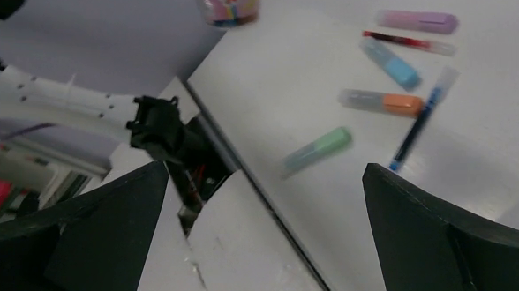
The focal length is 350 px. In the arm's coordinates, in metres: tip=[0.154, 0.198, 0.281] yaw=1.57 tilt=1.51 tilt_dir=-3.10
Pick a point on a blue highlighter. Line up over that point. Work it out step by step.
Blue highlighter: pixel (403, 74)
Spot straight below the gripper: (444, 279)
Offset right in the image ≈ 0.019 m, after correcting for the viewing angle (in raw pixels, the point is left of the landing spot)
Offset up in the image ≈ 0.234 m
Image right, in the arm's axes = (cos(yaw), sin(yaw)) = (cos(1.57), sin(1.57)) = (0.001, 1.000)
Image up, in the arm's axes = (-sin(yaw), cos(yaw)) = (-1.000, 0.001)
Move = offset right × image right + offset up × image up = 0.019 × (0.001, 1.000) + 0.234 × (-1.000, 0.001) = (-0.234, 0.019) m
Target = tip + move = (0.154, 0.198) + (-0.234, 0.019) = (-0.080, 0.217) m
Distance to move = √((-0.234)² + 0.019²) = 0.235 m
Lined up before the move (within 0.02 m)? 0.235 ≥ 0.02, so no
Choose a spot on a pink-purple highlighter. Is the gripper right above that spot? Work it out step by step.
Pink-purple highlighter: pixel (417, 21)
Spot straight below the gripper: (444, 279)
Offset right in the image ≈ 0.053 m, after correcting for the viewing angle (in raw pixels, the point is left of the landing spot)
Offset up in the image ≈ 0.312 m
Image right, in the arm's axes = (cos(yaw), sin(yaw)) = (cos(1.57), sin(1.57)) = (0.001, 1.000)
Image up, in the arm's axes = (-sin(yaw), cos(yaw)) = (-1.000, 0.001)
Move = offset right × image right + offset up × image up = 0.053 × (0.001, 1.000) + 0.312 × (-1.000, 0.001) = (-0.312, 0.053) m
Target = tip + move = (0.154, 0.198) + (-0.312, 0.053) = (-0.158, 0.251) m
Distance to move = √((-0.312)² + 0.053²) = 0.316 m
Lined up (within 0.02 m)? 0.316 ≥ 0.02, so no
